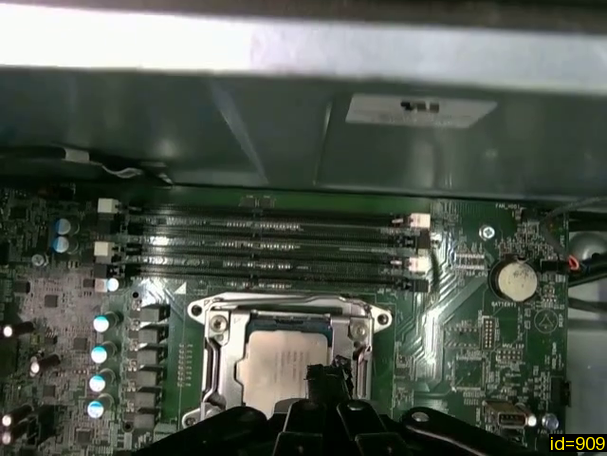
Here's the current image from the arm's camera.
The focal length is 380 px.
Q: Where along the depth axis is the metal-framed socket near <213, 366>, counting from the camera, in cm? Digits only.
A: 19
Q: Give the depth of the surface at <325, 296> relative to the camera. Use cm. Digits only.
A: 19
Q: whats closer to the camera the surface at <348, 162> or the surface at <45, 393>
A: surface at <348, 162>
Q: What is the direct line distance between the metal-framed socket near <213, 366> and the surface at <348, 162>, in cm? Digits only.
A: 12
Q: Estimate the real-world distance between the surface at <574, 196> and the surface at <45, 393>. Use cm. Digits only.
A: 28
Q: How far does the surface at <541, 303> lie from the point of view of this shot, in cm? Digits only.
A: 19
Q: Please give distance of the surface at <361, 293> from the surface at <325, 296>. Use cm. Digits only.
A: 2
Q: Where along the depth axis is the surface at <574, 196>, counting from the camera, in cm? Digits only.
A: 18
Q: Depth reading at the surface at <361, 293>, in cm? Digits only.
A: 19
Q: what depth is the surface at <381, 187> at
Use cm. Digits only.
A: 18
